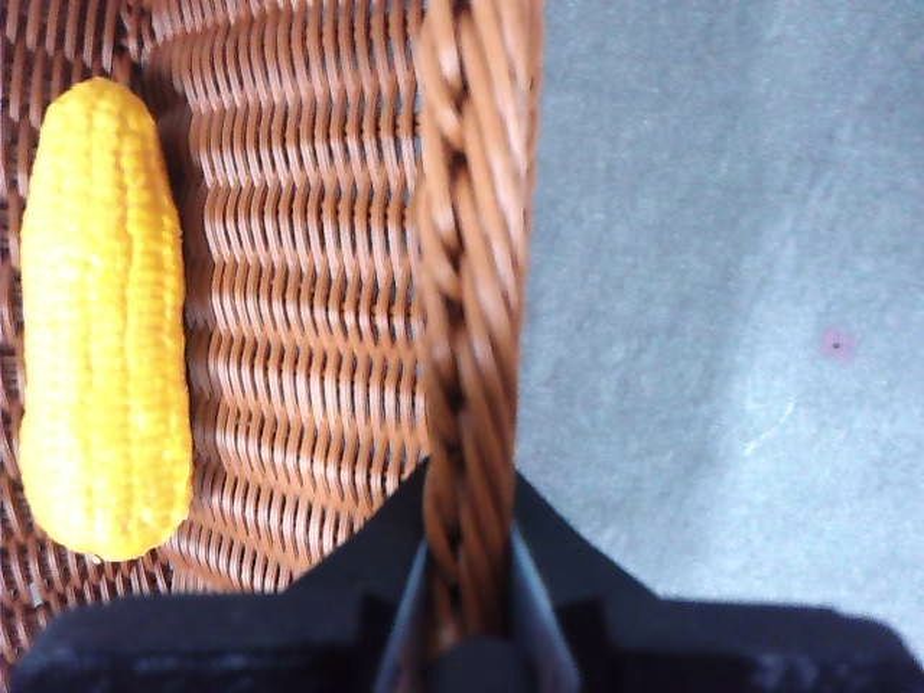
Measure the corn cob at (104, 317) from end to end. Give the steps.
Physical span: about 14.5 cm
Opposite edges: (104, 78), (104, 560)
Apparent span = 560 - 78 = 482 px
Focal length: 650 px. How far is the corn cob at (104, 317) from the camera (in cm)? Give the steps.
Depth = focal length * physical span / apparent span = 650 * 14.5 / 482 = 19.6 cm
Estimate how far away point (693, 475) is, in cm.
23.8
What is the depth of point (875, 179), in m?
0.216
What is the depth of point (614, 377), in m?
0.240
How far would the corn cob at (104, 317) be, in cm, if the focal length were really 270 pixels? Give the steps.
Depth = focal length * physical span / apparent span = 270 * 14.5 / 482 = 8.1 cm
